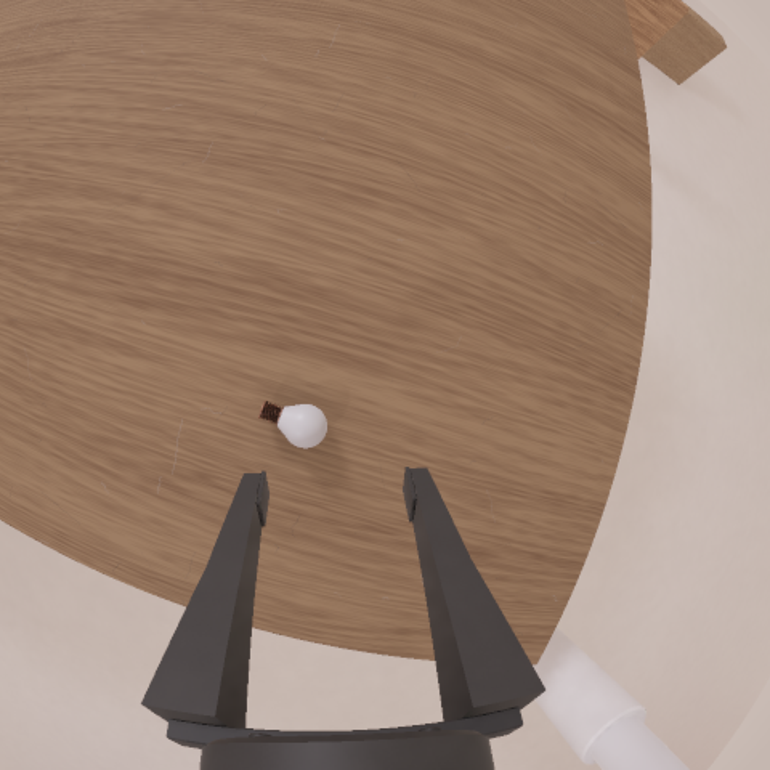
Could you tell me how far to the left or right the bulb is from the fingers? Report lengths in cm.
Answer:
left 2.0 centimetres
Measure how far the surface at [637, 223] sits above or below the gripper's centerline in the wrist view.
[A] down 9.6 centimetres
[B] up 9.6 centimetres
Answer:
B
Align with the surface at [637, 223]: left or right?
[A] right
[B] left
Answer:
A
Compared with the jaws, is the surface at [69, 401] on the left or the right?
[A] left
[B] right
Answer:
A
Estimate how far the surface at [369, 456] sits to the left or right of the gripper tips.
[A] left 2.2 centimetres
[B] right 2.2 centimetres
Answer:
B
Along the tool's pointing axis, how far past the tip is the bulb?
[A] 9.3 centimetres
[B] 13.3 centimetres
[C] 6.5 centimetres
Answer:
C
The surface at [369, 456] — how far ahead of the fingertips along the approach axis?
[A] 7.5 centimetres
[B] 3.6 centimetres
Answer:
A
